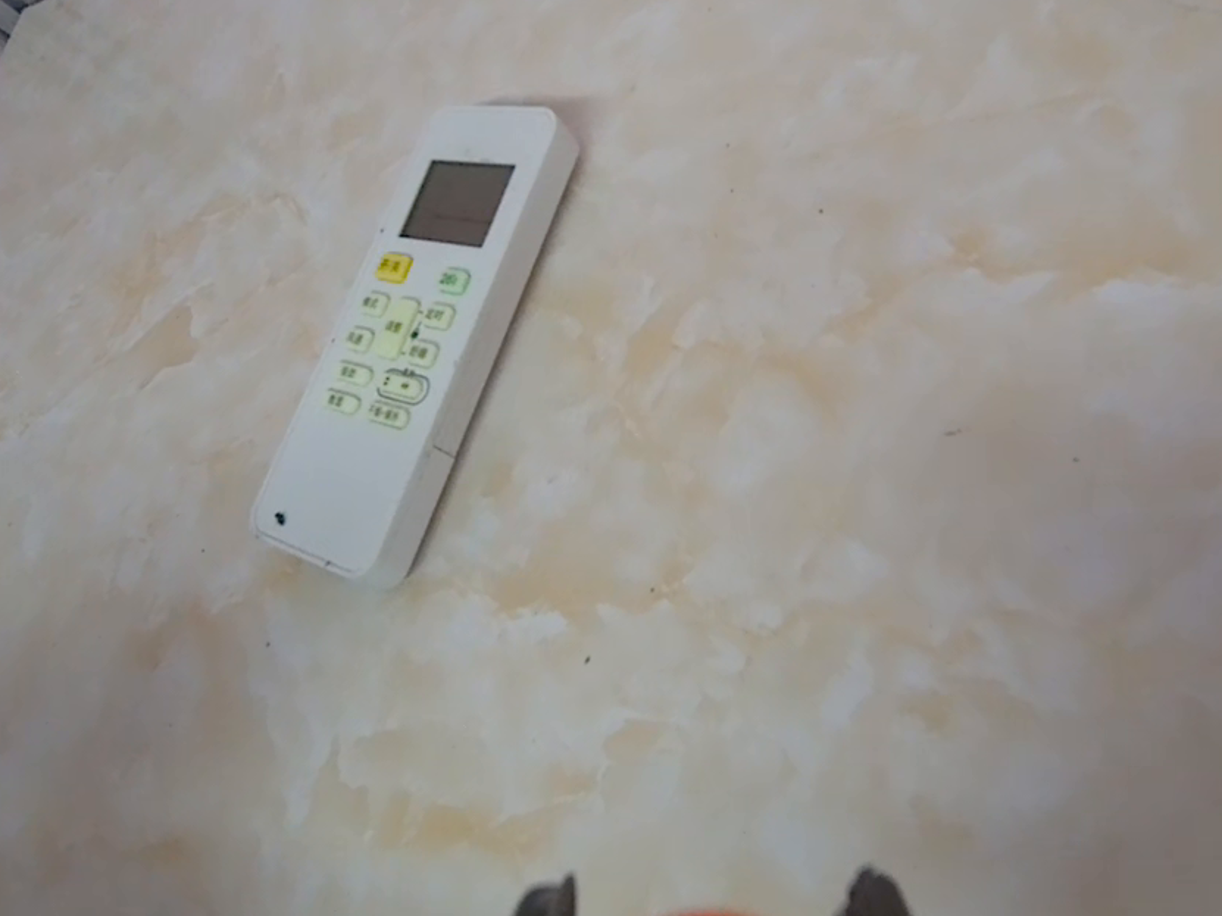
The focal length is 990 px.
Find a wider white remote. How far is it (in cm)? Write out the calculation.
Position in the image: (375, 430)
Endpoints: (320, 565), (509, 106)
Size in the image = sqrt((509 - 320)^2 + (565 - 106)^2) = 496 px
Real size ≈ 13.0 cm
Distance = focal length * real size / size in the image = 990 * 13.0 / 496 = 25.9 cm
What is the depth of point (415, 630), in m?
0.25
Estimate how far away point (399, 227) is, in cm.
29.1
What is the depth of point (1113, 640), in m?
0.17
